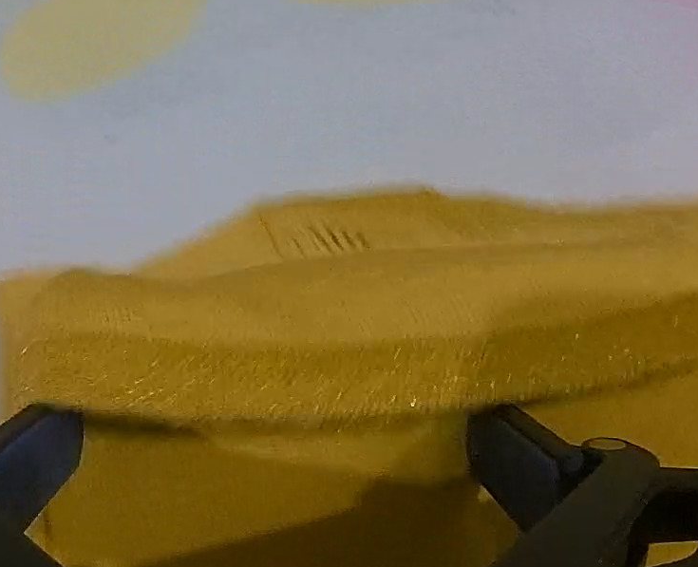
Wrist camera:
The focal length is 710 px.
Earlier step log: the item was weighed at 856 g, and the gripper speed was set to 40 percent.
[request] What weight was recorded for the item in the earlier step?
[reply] The recorded weight was 856 g.
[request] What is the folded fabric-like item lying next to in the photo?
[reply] It is next to a pale surface with faint coloured patches, which shows beyond it.
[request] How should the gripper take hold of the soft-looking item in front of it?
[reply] Pinch a fold of it gently between the fingers and lift slowly so it doesn't snag or stretch.
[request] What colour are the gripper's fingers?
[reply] Black or very dark.
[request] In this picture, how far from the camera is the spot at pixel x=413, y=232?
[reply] 193 millimeters
